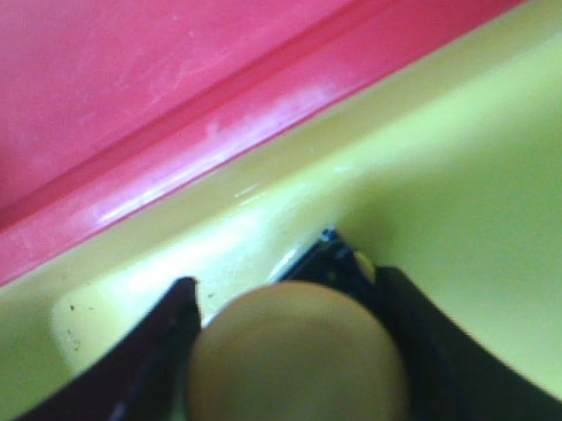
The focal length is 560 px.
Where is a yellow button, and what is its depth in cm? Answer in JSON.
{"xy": [297, 369], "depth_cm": 9.0}
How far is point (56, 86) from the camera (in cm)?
19.0
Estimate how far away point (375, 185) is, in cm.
17.1
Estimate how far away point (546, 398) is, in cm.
7.1
